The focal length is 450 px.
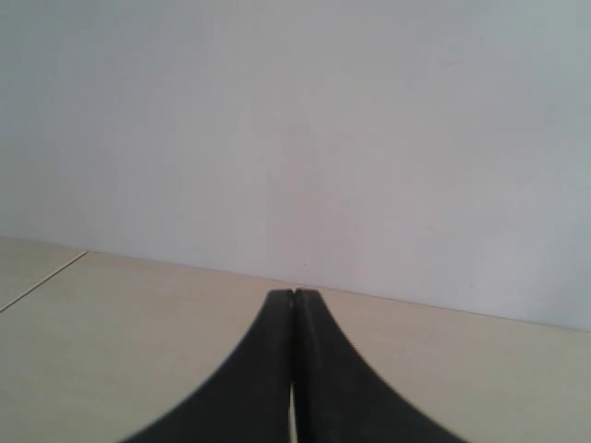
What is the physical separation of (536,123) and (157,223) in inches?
21.79

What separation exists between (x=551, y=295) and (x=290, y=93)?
1.580 ft

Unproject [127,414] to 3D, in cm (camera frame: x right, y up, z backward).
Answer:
(-15.1, -19.5, -41.8)

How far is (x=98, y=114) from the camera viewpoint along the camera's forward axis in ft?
2.134

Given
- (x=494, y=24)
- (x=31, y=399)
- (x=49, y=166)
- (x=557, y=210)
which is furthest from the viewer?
(x=49, y=166)

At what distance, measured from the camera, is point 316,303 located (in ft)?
0.346

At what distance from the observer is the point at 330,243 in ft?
2.235

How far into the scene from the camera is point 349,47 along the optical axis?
1.911 ft

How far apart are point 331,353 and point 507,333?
26.03 inches

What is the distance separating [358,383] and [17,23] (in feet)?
2.348

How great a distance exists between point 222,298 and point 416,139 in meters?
0.349

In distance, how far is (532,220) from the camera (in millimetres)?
637

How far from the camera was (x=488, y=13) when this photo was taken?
21.90 inches

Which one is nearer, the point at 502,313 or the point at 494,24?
the point at 494,24

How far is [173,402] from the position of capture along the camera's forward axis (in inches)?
17.31

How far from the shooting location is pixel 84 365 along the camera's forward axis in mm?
477

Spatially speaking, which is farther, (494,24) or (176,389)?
(494,24)

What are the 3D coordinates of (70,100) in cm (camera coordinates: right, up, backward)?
(-31.5, 14.2, -64.7)

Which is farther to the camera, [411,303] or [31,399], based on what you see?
[411,303]

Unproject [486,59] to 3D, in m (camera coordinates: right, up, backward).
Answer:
(0.240, 0.177, -0.573)

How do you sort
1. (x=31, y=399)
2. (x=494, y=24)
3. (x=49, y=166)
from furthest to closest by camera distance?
(x=49, y=166) > (x=494, y=24) > (x=31, y=399)

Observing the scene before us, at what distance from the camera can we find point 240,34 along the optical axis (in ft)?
1.940

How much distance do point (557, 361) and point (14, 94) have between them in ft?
2.708
